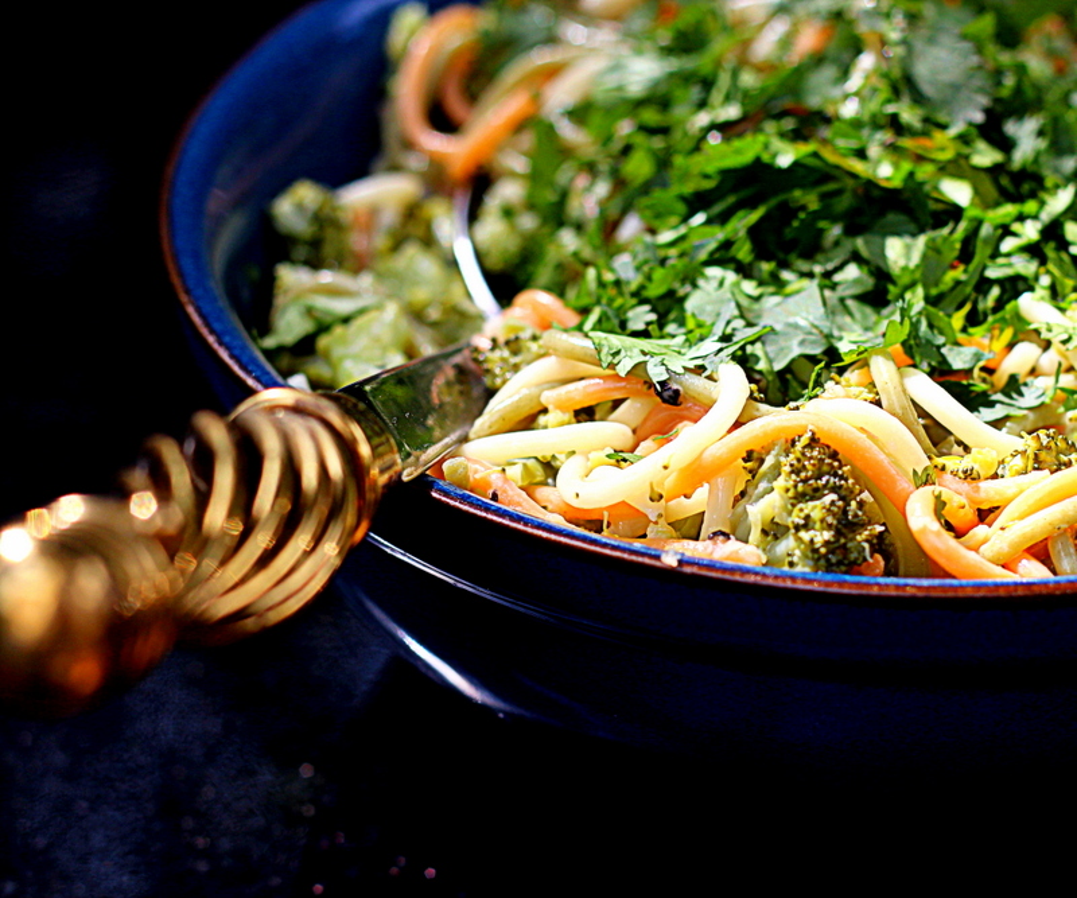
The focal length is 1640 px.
**Question:** If I'm looking through this camera, how far away is the chopped broccoli piece at 807,509? I need it in mm. Roughly is fine. Answer in JSON.
**Answer:** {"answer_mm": 236}

**Question:** Checking: how far is the fresh cilantro leaf at 998,399 from my camera right now? I need it in mm. Roughly is fine. Answer in JSON.
**Answer:** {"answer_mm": 266}

**Question:** how far between the fresh cilantro leaf at 998,399 and the chopped broccoli piece at 807,509
I need it in mm. Roughly is fine. Answer in JSON.
**Answer:** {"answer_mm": 50}

**Question:** closest to cam between the spot at pixel 438,524 and the spot at pixel 702,119? Answer in JSON.
**Answer:** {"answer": "spot at pixel 438,524"}

**Question:** Tell me the distance from the viewpoint to the spot at pixel 698,197. I need it in mm. Roughly is fine. Answer in JSON.
**Answer:** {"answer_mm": 311}

**Question:** Range to the spot at pixel 974,742? I need it in mm. Roughly is fine. Answer in JSON.
**Answer:** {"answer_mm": 236}

